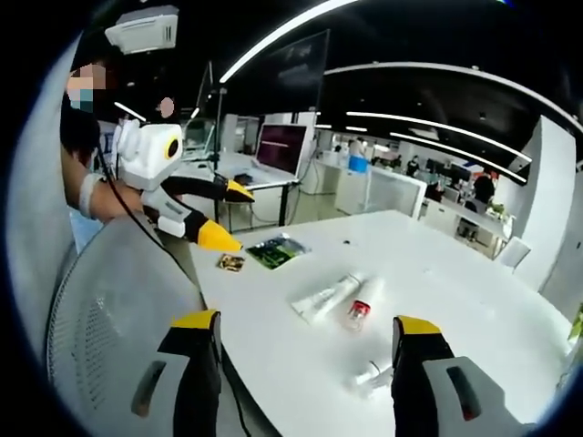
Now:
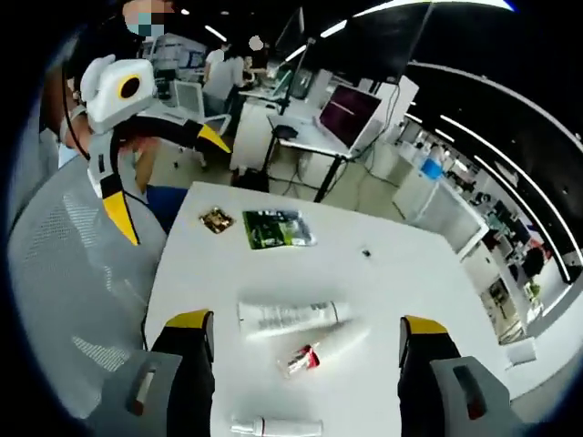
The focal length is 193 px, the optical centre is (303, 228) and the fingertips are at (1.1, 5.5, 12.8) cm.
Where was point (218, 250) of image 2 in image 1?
[247, 280]
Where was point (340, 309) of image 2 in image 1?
[356, 275]
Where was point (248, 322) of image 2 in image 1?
[307, 311]
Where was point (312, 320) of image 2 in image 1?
[345, 288]
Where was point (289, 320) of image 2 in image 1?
[331, 296]
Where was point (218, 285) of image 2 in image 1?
[266, 301]
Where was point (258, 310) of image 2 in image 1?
[307, 300]
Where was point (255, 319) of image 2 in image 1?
[309, 306]
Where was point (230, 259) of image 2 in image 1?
[260, 282]
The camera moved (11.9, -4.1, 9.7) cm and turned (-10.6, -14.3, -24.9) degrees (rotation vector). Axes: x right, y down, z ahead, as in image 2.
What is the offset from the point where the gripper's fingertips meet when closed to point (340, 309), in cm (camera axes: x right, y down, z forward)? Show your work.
Match in image 1: (356, 275)
Lens distortion: small
Without the rotation = (356, 275) rotated by (10.6, 14.3, 24.9) degrees = (388, 271)
Disparity in x = 388 - 340 = 48 px
Pixels from centre = 388 - 303 = 85 px
Depth = (focal length · move right - pixels from centre · move ahead) / disparity = (193 · 11.9 - 85 · 9.7) / 48 = (2296.7 - 824.5) / 48 = 1472.2 / 48 = 30.7 cm
Right of the camera ≈ 6.3 cm
Down from the camera ≈ 14.1 cm
From the fingertips = (right, down, depth) - fingertips = (6.3, 14.1, 30.7) - (1.1, 5.5, 12.8) = (5.2, 8.6, 17.9) cm
Would closing now pinch that exact spot? no
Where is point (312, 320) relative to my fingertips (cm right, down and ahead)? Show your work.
Match in image 1: (345, 288)
Lens distortion: small
Without the rotation = (345, 288) rotated by (10.6, 14.3, 24.9) degrees = (371, 277)
Disparity in x = 371 - 312 = 59 px
Pixels from centre = 371 - 303 = 68 px
Depth = (focal length · move right - pixels from centre · move ahead) / disparity = (193 · 11.9 - 68 · 9.7) / 59 = (2296.7 - 659.6) / 59 = 1637.1 / 59 = 27.7 cm
Right of the camera ≈ 1.4 cm
Down from the camera ≈ 14.3 cm
From the fingertips = (right, down, depth) - fingertips = (1.4, 14.3, 27.7) - (1.1, 5.5, 12.8) = (0.3, 8.8, 14.9) cm
Would closing now pinch that exact spot? no
